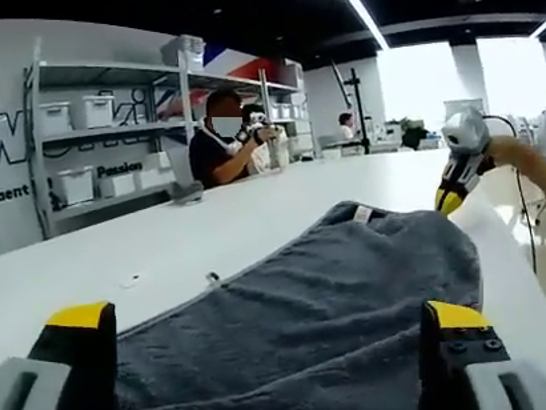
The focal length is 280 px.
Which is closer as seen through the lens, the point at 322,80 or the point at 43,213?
the point at 43,213

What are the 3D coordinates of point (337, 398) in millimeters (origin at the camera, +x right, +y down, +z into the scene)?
(43, 135, 156)

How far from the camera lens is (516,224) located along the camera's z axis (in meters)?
0.361

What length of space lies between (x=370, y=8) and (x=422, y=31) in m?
1.569

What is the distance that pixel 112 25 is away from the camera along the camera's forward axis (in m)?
2.277

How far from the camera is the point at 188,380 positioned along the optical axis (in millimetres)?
197

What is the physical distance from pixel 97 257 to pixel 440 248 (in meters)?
0.659

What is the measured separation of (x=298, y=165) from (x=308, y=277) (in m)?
1.450

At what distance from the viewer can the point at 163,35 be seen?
2.906m

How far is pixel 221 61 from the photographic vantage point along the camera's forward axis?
398.2 centimetres

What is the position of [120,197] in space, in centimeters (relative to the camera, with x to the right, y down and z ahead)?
(-122.7, -3.5, 203.2)

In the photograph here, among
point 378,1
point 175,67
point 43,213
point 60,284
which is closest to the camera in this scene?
point 60,284

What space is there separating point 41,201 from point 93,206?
53.8 centimetres

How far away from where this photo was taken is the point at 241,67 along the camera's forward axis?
438.8 centimetres

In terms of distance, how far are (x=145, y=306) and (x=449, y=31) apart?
6.155 m

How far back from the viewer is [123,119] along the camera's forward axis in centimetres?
259.4

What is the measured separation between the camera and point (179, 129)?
3.051 meters

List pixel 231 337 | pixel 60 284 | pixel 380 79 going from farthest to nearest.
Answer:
pixel 380 79, pixel 60 284, pixel 231 337

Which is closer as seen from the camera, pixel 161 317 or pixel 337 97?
pixel 161 317

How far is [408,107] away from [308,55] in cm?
237.9

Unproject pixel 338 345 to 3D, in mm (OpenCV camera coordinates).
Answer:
(58, 128, 227)

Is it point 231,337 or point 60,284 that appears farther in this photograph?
point 60,284

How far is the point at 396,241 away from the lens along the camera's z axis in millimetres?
398
